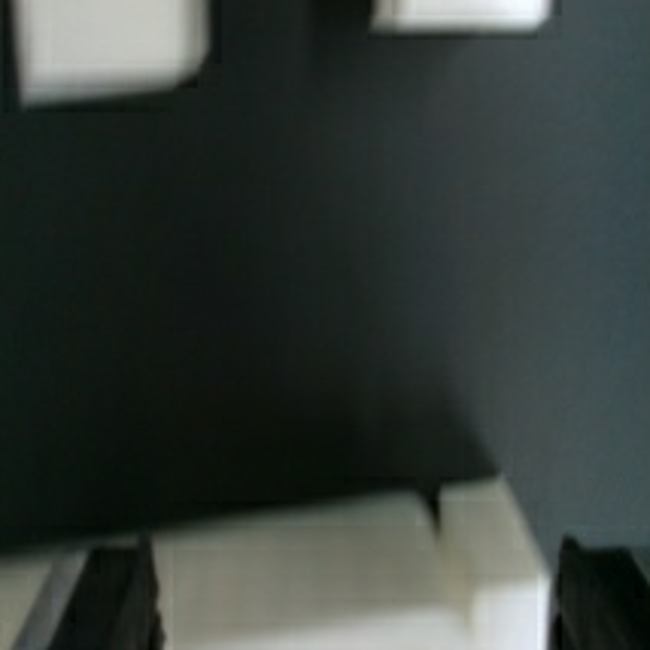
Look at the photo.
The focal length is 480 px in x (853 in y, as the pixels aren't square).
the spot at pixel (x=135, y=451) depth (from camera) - 14.1cm
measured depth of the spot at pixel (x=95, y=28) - 9.3cm
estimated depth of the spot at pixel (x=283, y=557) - 14.4cm
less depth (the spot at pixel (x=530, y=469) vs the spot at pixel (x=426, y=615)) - the spot at pixel (x=426, y=615)
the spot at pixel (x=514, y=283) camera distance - 14.3cm
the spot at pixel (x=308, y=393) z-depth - 14.3cm
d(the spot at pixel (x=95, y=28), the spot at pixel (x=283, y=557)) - 9.3cm
